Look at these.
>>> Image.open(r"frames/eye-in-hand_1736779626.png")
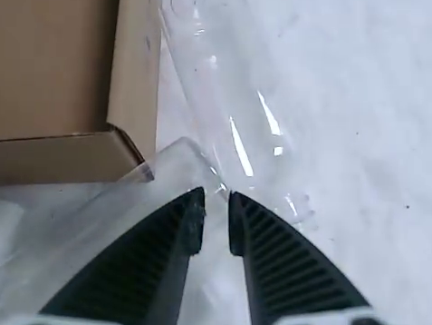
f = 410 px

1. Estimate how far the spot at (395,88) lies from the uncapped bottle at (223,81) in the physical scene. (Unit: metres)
About 0.083 m
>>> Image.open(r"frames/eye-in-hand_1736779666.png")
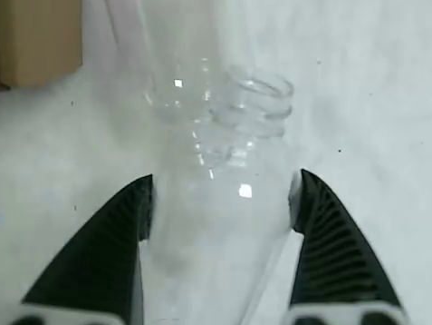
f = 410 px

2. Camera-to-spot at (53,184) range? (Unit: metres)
About 0.178 m
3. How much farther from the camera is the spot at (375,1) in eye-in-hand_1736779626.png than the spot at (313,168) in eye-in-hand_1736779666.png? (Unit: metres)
0.040 m
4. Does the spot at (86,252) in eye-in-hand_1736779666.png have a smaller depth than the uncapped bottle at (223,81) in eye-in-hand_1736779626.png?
Yep
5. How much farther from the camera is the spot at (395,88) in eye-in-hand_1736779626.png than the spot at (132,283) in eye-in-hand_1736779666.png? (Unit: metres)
0.100 m
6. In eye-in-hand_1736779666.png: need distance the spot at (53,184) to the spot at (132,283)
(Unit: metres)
About 0.101 m
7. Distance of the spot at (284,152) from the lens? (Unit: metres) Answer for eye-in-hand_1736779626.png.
About 0.184 m
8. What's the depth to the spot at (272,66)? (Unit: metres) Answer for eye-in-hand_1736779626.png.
About 0.199 m
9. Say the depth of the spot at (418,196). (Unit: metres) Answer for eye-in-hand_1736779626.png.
About 0.174 m
